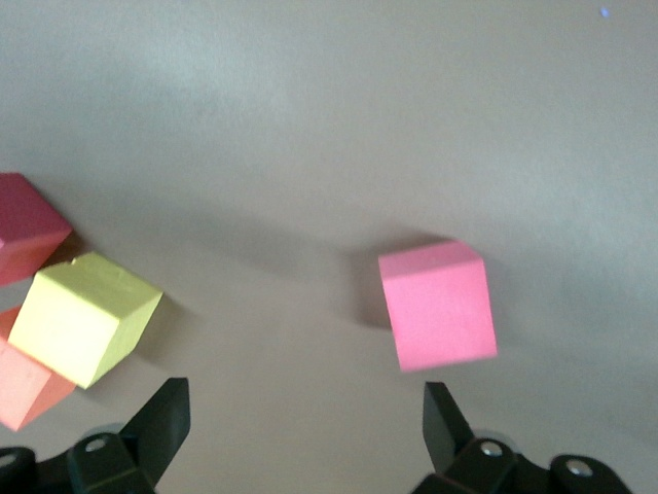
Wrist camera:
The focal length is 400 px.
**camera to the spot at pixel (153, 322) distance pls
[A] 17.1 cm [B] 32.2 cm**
B

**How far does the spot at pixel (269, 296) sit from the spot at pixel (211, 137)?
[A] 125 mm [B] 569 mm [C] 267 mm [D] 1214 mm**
A

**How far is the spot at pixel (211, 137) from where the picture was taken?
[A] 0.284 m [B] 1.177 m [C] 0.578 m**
A

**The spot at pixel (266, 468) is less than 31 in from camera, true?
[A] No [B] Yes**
B

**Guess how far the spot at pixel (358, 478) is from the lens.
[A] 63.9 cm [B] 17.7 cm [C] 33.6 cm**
C

